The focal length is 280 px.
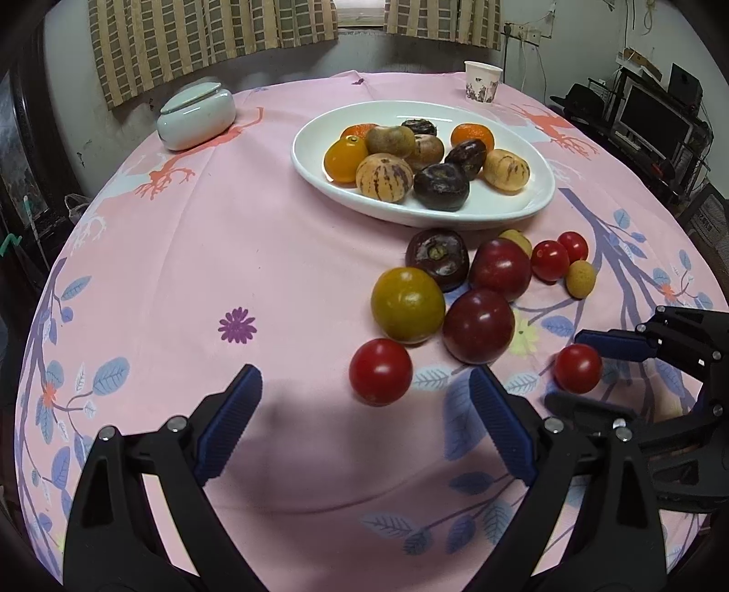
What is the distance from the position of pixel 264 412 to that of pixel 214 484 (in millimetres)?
52

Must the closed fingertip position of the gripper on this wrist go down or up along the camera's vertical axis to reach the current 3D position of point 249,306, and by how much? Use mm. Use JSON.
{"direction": "up", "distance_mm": 24}

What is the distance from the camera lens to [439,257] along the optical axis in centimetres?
16.8

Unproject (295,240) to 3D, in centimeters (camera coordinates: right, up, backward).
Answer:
(-5.1, 3.6, -20.0)

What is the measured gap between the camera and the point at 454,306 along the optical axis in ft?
0.451

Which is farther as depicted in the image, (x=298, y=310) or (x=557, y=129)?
(x=557, y=129)

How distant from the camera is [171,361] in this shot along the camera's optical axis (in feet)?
0.466

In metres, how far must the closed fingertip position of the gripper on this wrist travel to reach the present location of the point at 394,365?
0.016

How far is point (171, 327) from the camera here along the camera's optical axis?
0.156 metres

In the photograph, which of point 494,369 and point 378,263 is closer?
point 494,369

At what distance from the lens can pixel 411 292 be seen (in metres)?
0.134

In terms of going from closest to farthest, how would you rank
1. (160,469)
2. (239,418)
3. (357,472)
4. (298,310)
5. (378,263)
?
(160,469), (239,418), (357,472), (298,310), (378,263)

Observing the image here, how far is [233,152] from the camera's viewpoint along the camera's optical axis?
295 millimetres

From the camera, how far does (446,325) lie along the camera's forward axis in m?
0.138

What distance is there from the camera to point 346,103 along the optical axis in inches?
14.87

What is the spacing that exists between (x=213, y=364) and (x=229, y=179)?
20.3 cm

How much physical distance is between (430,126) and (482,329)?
24.3 centimetres

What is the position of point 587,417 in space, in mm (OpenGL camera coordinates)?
(109, -63, -93)

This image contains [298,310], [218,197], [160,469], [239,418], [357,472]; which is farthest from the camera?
[218,197]

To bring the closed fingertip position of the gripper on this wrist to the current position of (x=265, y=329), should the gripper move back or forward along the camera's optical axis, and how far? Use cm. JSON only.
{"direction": "forward", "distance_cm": 2.8}

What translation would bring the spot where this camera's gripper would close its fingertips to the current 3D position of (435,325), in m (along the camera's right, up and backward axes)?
(0.036, 0.016, -0.007)

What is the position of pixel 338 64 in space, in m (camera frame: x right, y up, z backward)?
(-0.098, 0.844, -0.801)

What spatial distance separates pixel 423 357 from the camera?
0.148m

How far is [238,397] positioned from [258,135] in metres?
0.351

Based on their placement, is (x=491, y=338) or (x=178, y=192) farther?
(x=178, y=192)

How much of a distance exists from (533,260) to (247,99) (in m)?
0.586

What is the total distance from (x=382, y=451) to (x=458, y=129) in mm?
282
